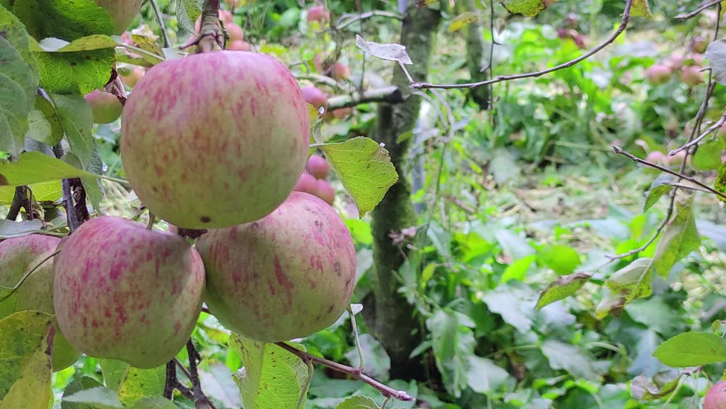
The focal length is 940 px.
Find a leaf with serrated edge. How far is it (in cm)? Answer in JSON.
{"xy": [362, 170], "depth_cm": 45.0}
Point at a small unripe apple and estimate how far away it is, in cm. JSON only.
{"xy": [214, 137], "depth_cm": 34.8}
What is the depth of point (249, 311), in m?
0.398
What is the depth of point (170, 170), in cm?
35.1
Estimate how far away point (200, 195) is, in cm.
35.3
